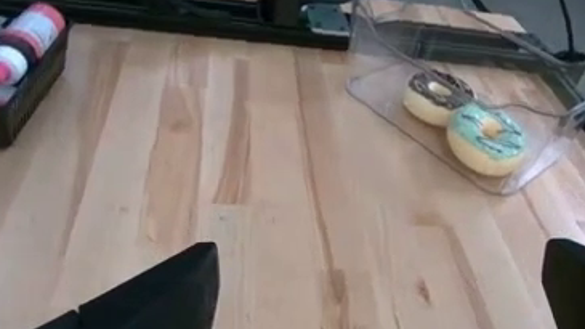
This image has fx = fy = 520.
Is the donut seen at (484, 134) found on the right side of the jaws from the camera's view?
[A] Yes
[B] No
A
From the fingertips, how far forward (along the gripper axis) is the donut seen at (484, 134)?
[A] 41 centimetres
[B] 28 centimetres
A
